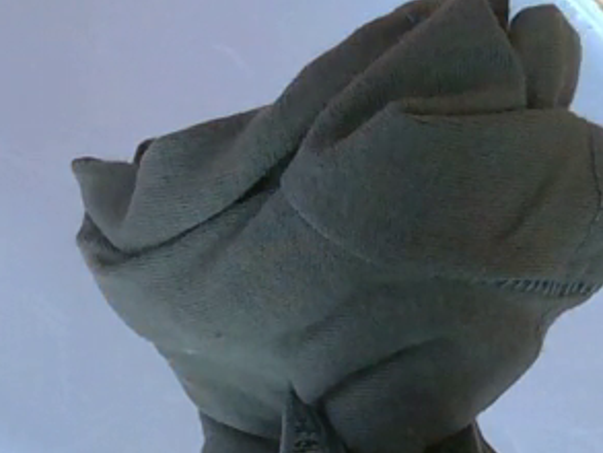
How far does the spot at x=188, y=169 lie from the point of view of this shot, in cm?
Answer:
The depth of the spot at x=188, y=169 is 12.6 centimetres.
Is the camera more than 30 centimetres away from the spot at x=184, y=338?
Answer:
No.
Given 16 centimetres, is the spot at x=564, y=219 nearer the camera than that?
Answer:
Yes.
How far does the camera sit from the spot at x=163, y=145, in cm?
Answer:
Seen from the camera, the spot at x=163, y=145 lies at a depth of 13.1 centimetres.
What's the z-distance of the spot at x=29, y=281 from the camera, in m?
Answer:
The distance from the camera to the spot at x=29, y=281 is 0.272 metres.
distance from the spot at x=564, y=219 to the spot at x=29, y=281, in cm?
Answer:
The distance of the spot at x=564, y=219 from the spot at x=29, y=281 is about 19.5 centimetres.
